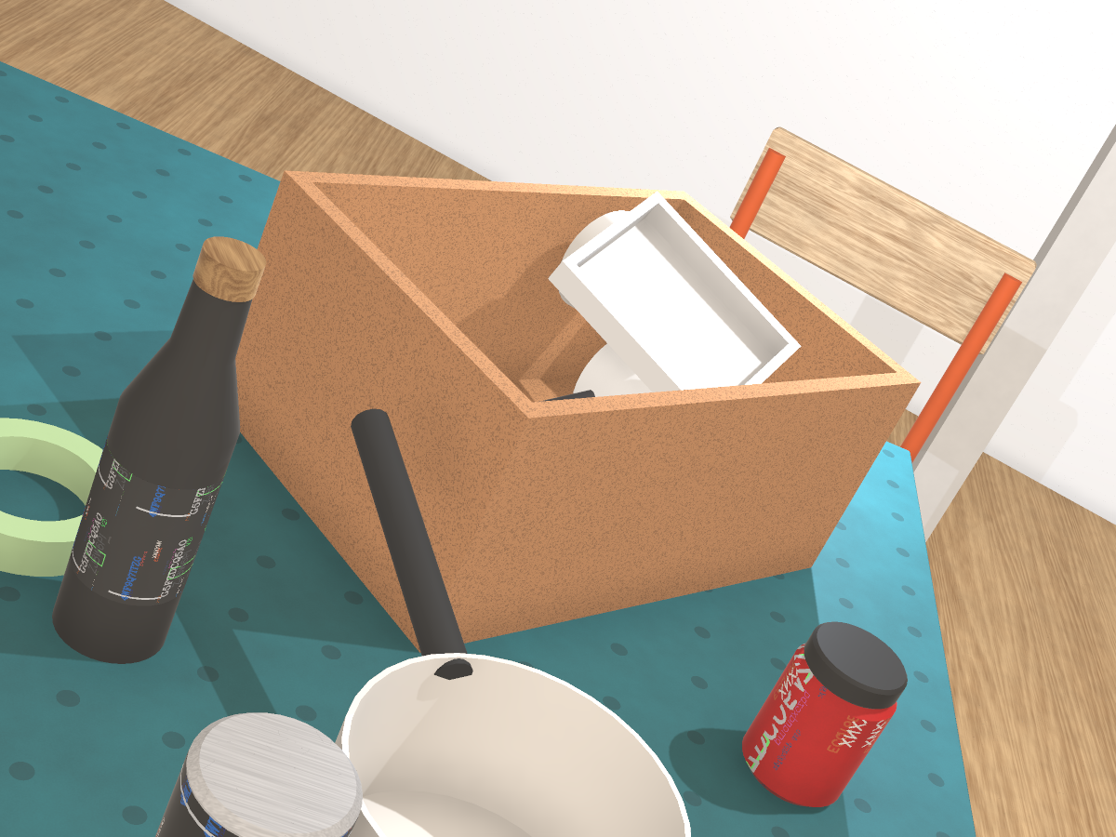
> Give me the range from the camera to the bottle located at (x=161, y=471).
A) 30 in B) 64 in C) 134 in
A
> So how far away from us is the tray located at (x=671, y=304) in this picture?
A) 44 in B) 84 in
A
> How far does the camera sit from the jar located at (x=824, y=714)?
A) 164 in B) 77 in C) 36 in
C
> In terms of distance to the camera, which is greater: the spot at (x=377, y=778) or the spot at (x=905, y=73)?
A) the spot at (x=905, y=73) B) the spot at (x=377, y=778)
A
> Let me know the depth of the spot at (x=771, y=114).
A) 149 in B) 25 in C) 46 in D) 82 in
A
